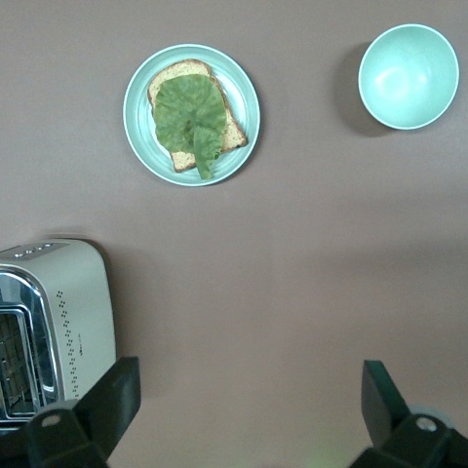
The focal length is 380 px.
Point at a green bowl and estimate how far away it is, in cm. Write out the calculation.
Pixel: (409, 67)
Edge pixels: (373, 41), (443, 112)
Apparent size = √((443 − 373)² + (112 − 41)²) = 100 px
Physical size ≈ 13.7 cm
Depth = focal length × physical size ÷ apparent size = 380 × 13.7 ÷ 100 = 52.1 cm
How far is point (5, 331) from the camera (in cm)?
45.8
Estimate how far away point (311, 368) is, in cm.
64.8
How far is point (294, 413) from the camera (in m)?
0.665
